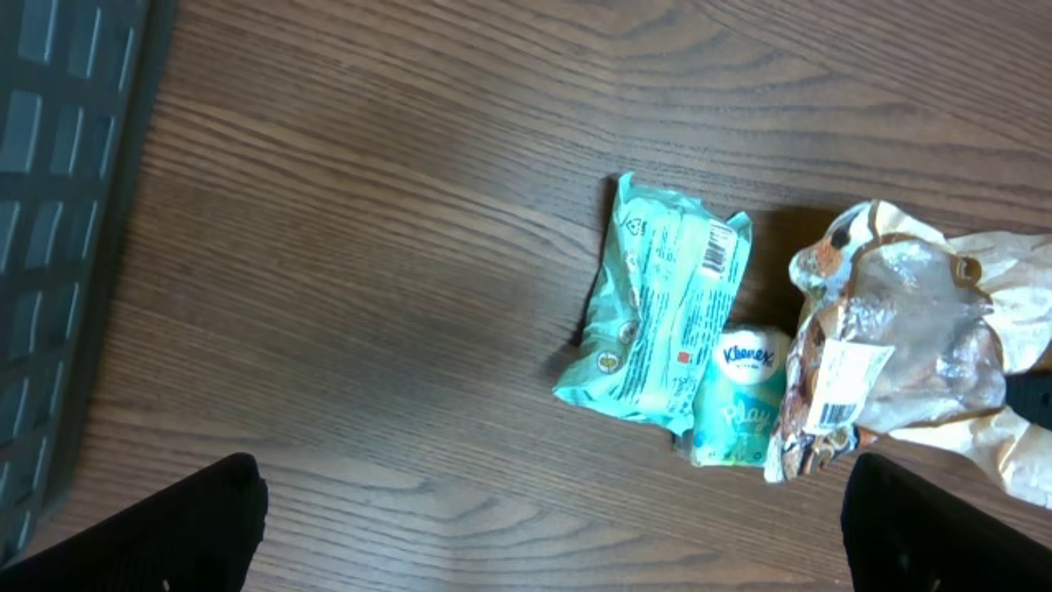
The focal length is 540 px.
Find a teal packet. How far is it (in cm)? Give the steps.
Position in the image: (674, 249)
Edge pixels: (621, 417), (690, 198)
Span in pixels = sqrt((690 - 621)^2 + (417 - 198)^2) = 230 px
Real span: about 11.9 cm
Distance from the camera = focal length * real span / span in pixels = 540 * 11.9 / 230 = 27.9 cm
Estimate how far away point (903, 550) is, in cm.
7.2
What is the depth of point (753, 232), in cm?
29.8
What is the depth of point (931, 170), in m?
0.301
